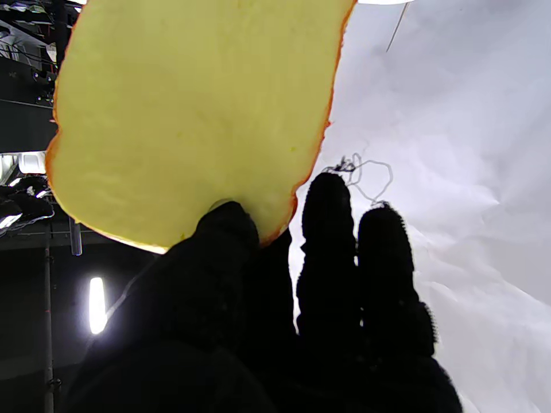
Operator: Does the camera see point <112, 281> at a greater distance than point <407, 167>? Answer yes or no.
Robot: yes
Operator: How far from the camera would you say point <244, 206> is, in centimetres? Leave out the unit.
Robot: 11.5
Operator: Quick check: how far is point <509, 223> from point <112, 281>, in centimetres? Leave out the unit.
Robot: 477.5
